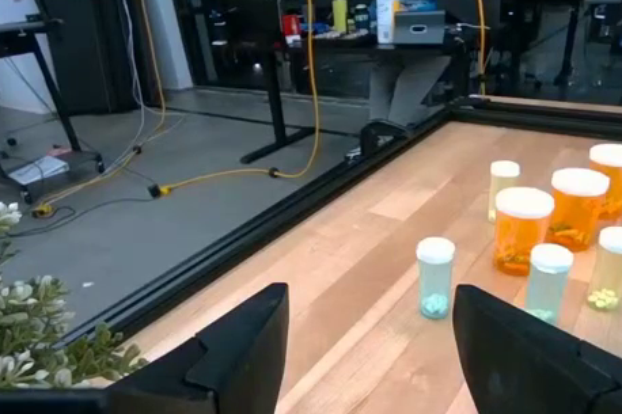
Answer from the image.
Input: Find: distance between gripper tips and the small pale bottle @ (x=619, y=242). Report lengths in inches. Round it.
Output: Estimated at 11 in.
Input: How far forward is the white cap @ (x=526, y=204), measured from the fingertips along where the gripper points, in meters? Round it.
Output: 0.24 m.
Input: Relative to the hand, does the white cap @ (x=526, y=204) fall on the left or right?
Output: Hmm, right.
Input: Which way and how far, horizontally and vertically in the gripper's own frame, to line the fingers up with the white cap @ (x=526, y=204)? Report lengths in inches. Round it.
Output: Move the gripper 6 in right and 2 in down.
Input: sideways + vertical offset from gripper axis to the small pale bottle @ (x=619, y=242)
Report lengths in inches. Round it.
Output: It's 7 in right and 2 in down.
